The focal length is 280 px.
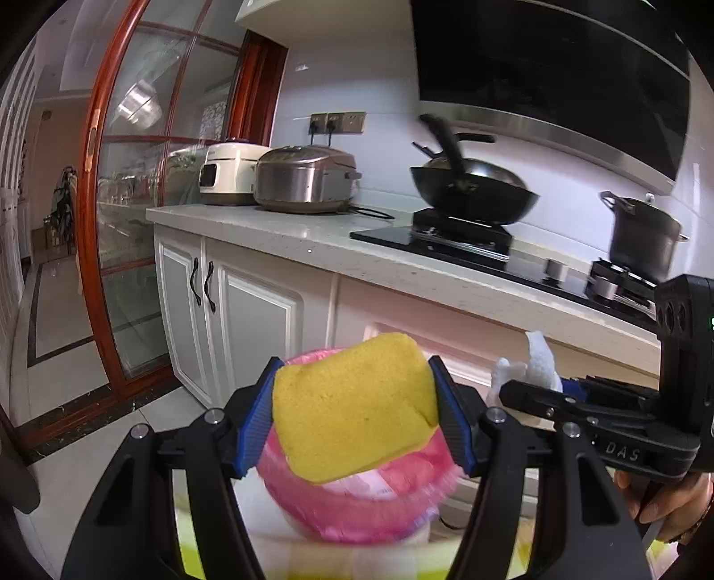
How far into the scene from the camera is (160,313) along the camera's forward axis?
102.5cm

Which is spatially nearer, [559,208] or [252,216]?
[252,216]

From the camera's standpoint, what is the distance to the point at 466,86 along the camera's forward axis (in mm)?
575

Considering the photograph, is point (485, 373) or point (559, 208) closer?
point (485, 373)

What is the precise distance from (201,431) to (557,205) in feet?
3.174

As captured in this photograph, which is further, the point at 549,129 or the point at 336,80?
the point at 336,80

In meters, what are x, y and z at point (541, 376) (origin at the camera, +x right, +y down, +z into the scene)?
(0.114, 0.051, 0.136)

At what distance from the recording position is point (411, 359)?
0.359 feet

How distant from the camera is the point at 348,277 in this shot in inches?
16.23

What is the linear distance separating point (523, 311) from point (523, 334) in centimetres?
4.3

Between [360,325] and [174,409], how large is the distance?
1.008 m

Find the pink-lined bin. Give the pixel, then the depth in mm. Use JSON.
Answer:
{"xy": [358, 505], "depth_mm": 165}

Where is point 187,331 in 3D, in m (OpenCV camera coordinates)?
(-0.540, 0.121, 0.758)

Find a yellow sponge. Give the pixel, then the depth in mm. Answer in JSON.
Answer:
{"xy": [351, 406], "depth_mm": 97}

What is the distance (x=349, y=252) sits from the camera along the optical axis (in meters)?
0.374

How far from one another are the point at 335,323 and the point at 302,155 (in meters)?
0.488

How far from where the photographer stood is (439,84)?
0.609 m

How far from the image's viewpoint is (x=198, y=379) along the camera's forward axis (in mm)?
821

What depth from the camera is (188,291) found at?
26.73 inches
